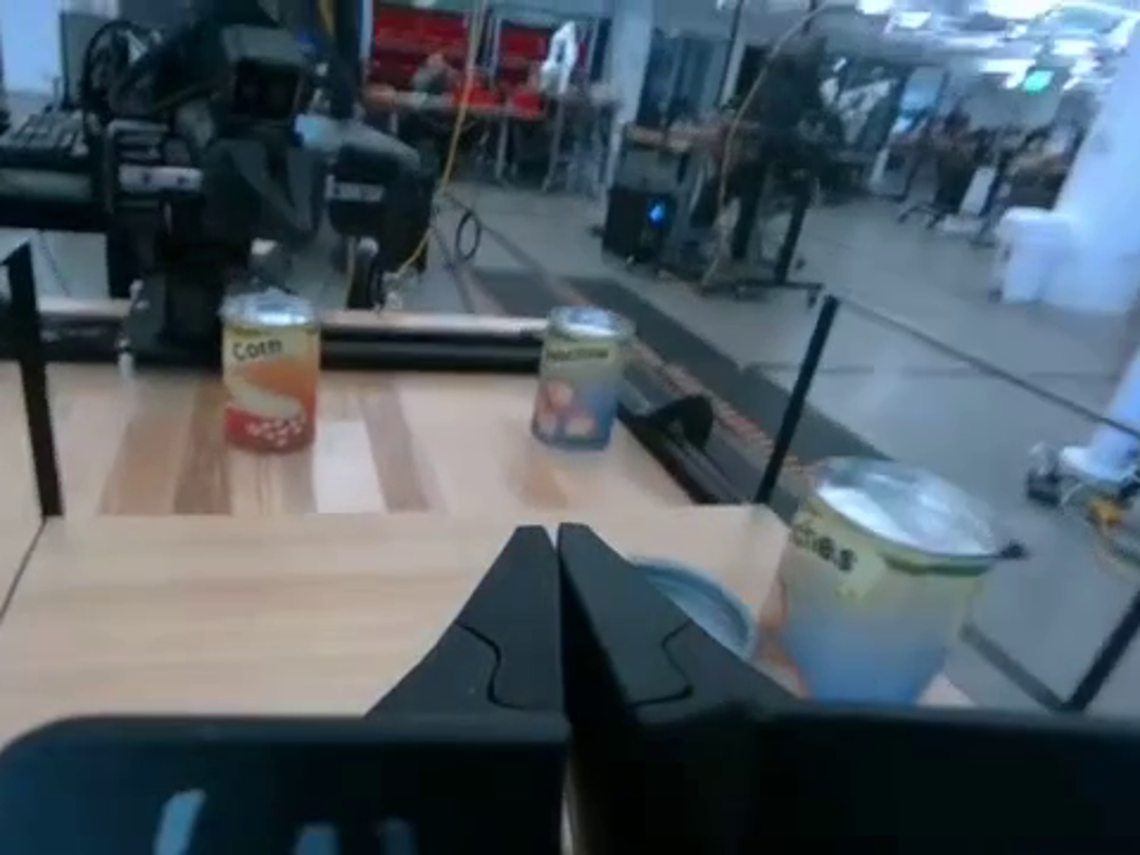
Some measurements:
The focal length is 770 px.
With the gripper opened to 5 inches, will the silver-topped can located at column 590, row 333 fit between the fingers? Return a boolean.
true
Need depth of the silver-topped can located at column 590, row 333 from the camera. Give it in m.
I'd say 0.602 meters.
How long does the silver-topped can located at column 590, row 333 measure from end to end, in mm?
I'd say 119 millimeters.
